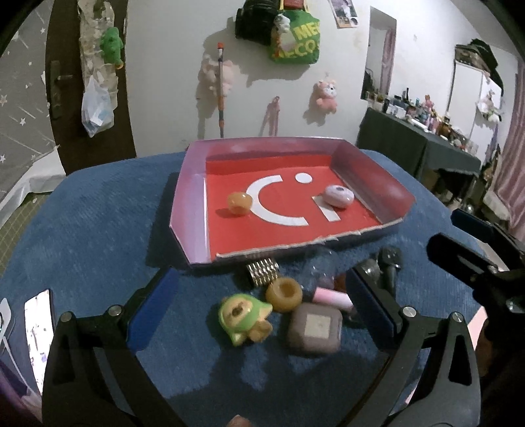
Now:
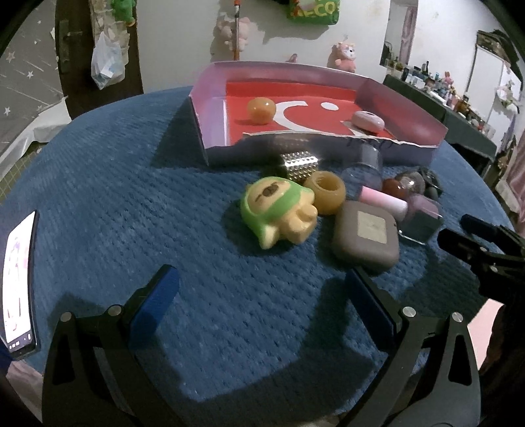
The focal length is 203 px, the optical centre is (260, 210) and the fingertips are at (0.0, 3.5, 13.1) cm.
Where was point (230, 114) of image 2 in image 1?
[210, 202]
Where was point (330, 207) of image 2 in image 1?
[287, 308]
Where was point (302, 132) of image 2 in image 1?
[266, 250]
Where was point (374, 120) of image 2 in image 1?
[343, 197]
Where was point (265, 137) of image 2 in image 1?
[235, 257]
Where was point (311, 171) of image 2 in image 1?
[274, 278]
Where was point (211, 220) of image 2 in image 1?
[198, 321]
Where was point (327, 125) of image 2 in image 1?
[299, 206]
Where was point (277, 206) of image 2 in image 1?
[242, 324]
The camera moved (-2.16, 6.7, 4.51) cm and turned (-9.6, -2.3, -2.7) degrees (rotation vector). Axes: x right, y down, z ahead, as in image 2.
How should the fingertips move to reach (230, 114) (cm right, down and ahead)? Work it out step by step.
Same point in image 1: (210, 202)
Lens distortion: too large to triangulate
Depth ~ 26.1 cm
Right of the camera ~ -4.2 cm
Down from the camera ~ -13.4 cm
From the fingertips = (right, down, depth) - fingertips = (-4.2, -13.4, 26.1) - (0.0, 3.5, 13.1) = (-4.2, -16.9, 13.0) cm
Between the fingers? no
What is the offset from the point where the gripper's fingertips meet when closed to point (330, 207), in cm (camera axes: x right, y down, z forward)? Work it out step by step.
Same point in image 1: (287, 308)
Lens distortion: too large to triangulate
Depth ~ 14.2 cm
Right of the camera ~ 5.1 cm
Down from the camera ~ -0.2 cm
From the fingertips = (right, down, depth) - fingertips = (5.1, -0.2, 14.2) - (0.0, 3.5, 13.1) = (5.1, -3.7, 1.1) cm
Between the fingers? no
